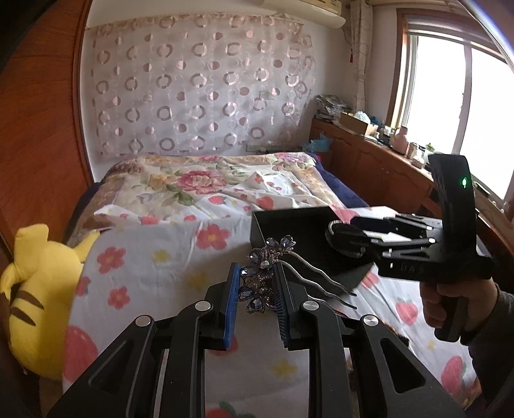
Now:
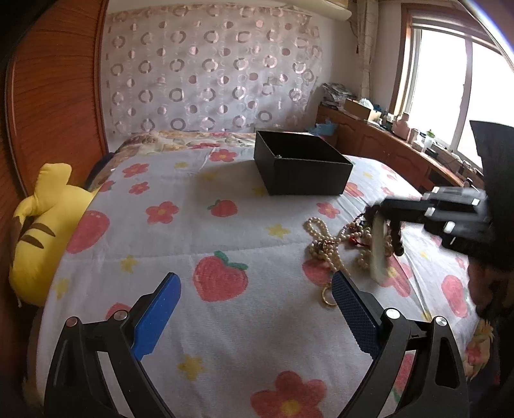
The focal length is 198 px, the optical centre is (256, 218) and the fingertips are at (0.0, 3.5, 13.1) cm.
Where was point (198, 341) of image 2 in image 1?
out of view
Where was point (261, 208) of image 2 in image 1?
[265, 338]
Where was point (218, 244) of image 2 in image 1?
[221, 394]
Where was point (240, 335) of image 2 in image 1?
out of view
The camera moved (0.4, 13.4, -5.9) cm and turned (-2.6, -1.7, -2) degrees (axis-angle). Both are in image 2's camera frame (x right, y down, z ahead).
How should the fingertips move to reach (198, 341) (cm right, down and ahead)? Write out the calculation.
In image 1: out of view, so can't triangulate
Depth by eye ~ 12.2 cm
Right of the camera ~ -4.3 cm
Down from the camera ~ 9.2 cm
Offset = (right, down, depth) - fingertips = (-4.3, 9.2, 12.2) - (0.0, 3.5, 13.1) = (-4.3, 5.7, -0.9) cm
Would the fingertips close on that exact spot? no
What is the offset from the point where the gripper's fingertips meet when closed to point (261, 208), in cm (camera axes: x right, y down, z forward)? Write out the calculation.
In image 1: (265, 338)
Lens distortion: too large to triangulate
Depth by eye ~ 25.1 cm
Right of the camera = (x - centre x) * depth / focal length = (261 - 256) * 25.1 / 198 = 0.6 cm
Down from the camera = (y - centre y) * depth / focal length = (208 - 218) * 25.1 / 198 = -1.3 cm
Offset = (right, down, depth) - fingertips = (0.6, -1.3, 25.1) - (0.0, 3.5, 13.1) = (0.6, -4.8, 12.0) cm
Would the fingertips close on that exact spot? no
